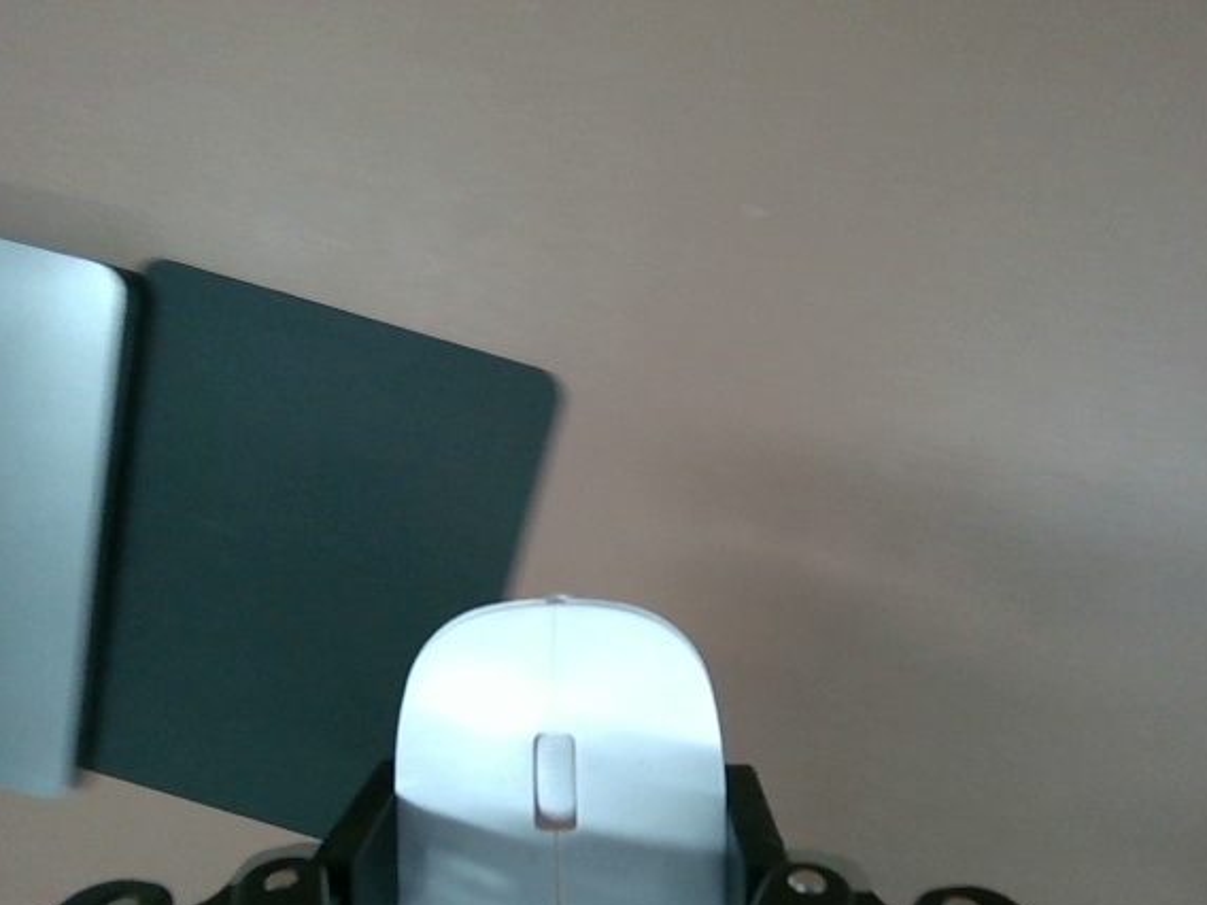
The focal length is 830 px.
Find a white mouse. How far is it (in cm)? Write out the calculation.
Position in the image: (562, 765)
Edges: (400, 812), (725, 807)
Apparent size = √((725 - 400)² + (812 - 807)²) = 325 px
Actual size ≈ 5.7 cm
Depth = focal length × actual size / apparent size = 830 × 5.7 / 325 = 14.6 cm
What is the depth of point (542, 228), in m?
0.289
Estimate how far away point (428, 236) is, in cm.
29.1
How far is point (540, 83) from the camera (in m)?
0.281
